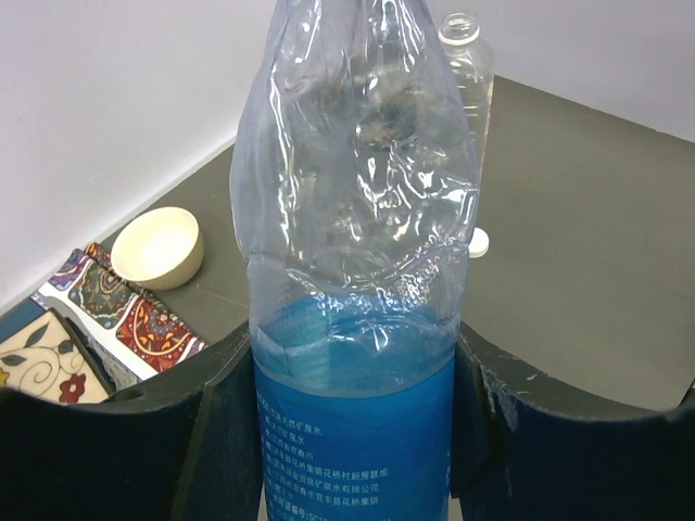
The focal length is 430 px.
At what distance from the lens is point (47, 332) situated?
542 mm

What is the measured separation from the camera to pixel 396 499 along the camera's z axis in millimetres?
90

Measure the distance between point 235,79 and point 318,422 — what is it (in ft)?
2.394

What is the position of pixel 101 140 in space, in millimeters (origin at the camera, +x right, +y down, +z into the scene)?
(-361, -173, 603)

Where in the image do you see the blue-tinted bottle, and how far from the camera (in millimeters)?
(353, 217), 84 millimeters

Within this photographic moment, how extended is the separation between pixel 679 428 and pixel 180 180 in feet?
2.453

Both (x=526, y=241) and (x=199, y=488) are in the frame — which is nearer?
(x=199, y=488)

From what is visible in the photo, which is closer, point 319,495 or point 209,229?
point 319,495

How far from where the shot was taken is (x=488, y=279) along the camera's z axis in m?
0.508

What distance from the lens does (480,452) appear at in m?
0.088

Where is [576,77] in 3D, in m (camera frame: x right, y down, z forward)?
(0.346, -0.285, 0.652)

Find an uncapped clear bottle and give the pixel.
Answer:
(465,54)

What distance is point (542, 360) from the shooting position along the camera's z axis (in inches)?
17.53

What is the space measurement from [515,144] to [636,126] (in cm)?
17.8

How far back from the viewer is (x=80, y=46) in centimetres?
53.0

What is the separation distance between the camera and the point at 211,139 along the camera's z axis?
0.729 m

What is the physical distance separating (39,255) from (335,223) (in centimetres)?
70.8

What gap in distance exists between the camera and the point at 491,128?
0.655m

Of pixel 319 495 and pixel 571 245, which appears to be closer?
pixel 319 495
